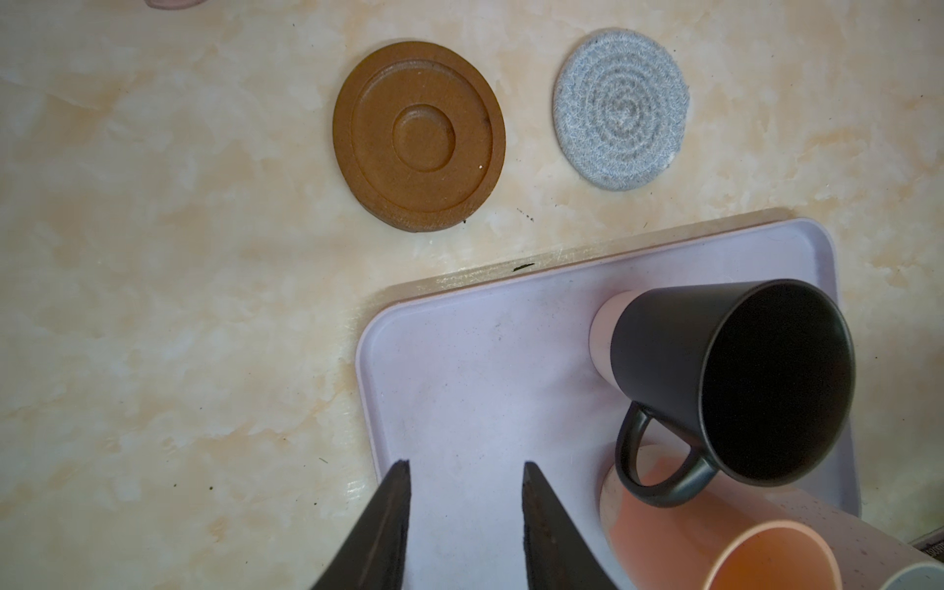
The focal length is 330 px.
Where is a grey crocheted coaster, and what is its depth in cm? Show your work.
Pixel: (621, 91)
Edge pixels: (606, 188), (632, 31)
Apparent span = sqrt((632 - 606)**2 + (188 - 31)**2) = 159 px
True span ~ 10.8 cm
Depth = focal length * true span / apparent span = 330 * 10.8 / 159 = 22.4 cm
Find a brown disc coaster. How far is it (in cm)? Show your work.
Pixel: (418, 113)
Edge pixels: (342, 174), (495, 97)
Apparent span = sqrt((495 - 342)**2 + (174 - 97)**2) = 171 px
True span ~ 10.8 cm
Depth = focal length * true span / apparent span = 330 * 10.8 / 171 = 20.8 cm
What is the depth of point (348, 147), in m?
0.202
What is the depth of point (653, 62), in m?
0.241
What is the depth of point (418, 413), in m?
0.222
